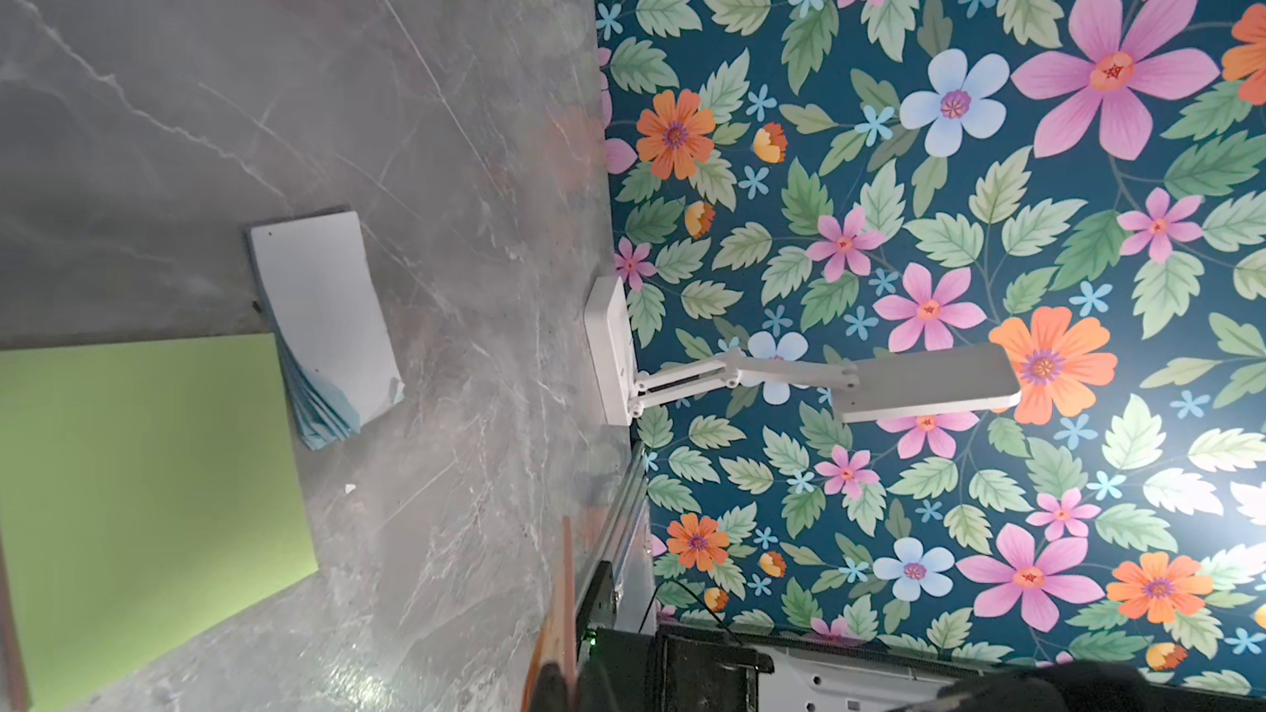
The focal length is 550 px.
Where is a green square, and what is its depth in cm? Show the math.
Position in the image: (154, 528)
Edges: (122, 344), (173, 648)
Span in the image = sqrt((173 - 122)^2 + (648 - 344)^2) = 308 px
Actual span: about 7.9 cm
Depth = focal length * actual span / span in the image = 550 * 7.9 / 308 = 14.1 cm
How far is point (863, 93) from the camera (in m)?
0.56
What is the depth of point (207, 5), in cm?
16.4
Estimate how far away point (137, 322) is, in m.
0.15
